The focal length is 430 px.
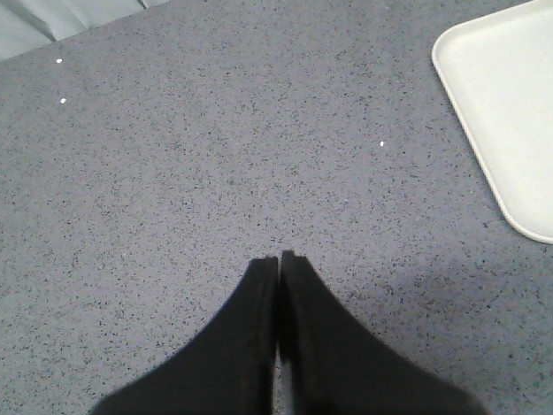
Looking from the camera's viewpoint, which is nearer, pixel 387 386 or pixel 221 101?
pixel 387 386

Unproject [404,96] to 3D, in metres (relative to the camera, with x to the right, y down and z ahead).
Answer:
(0.119, -0.103, 0.399)

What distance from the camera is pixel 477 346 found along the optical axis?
0.986 feet

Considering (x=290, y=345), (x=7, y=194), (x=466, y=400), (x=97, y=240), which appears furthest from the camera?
(x=7, y=194)

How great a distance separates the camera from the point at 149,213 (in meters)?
0.43

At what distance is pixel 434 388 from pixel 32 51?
69.4 cm

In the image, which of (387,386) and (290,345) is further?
(290,345)

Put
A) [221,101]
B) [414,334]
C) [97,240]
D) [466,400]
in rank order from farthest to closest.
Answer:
[221,101] > [97,240] > [414,334] > [466,400]

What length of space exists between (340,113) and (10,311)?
1.211 ft

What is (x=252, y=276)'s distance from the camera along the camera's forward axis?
109mm

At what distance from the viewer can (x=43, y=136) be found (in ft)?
1.70

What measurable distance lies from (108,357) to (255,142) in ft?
0.76

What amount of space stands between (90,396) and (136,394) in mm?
355

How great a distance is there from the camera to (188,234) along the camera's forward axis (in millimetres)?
404

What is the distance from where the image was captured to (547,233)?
1.028ft

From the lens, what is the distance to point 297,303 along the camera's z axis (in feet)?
0.31

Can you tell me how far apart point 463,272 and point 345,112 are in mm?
178

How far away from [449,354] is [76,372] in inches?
11.80

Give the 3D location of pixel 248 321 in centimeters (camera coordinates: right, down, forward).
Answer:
(-0.5, 2.2, 8.5)

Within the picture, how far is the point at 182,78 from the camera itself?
0.49 meters

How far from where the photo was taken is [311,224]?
0.37m

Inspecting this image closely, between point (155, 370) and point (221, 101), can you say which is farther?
point (221, 101)

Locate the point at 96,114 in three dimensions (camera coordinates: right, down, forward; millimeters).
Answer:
(-212, -110, 510)
